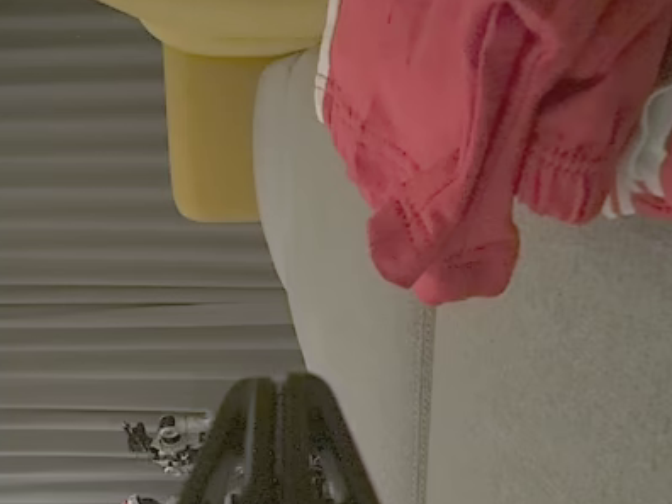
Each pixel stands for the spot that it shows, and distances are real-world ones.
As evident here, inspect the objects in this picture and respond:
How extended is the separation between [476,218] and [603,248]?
0.058 metres

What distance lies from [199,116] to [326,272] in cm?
208.9

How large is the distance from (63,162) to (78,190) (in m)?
0.145

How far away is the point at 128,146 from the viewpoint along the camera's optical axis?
381.0 cm

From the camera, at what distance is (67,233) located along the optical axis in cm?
385.9

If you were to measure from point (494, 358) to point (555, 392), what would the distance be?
2.31 inches

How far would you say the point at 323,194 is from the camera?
101.2 cm

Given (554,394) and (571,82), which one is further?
(554,394)

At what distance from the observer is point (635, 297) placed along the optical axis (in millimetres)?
230

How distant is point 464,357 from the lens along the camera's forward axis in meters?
0.380

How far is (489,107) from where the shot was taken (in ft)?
0.596

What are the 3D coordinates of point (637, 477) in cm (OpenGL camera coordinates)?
(8.1, -6.1, -22.7)

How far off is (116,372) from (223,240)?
85.0cm

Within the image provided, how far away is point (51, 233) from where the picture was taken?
3.850 m

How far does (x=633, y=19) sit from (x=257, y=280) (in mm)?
3845

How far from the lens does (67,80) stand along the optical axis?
3.720 metres

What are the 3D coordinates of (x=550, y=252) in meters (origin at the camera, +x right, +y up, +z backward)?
(0.070, -0.001, -0.282)

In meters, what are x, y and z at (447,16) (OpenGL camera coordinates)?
(0.026, 0.056, -0.208)

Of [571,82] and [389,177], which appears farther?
[389,177]

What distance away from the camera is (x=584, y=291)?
0.257m
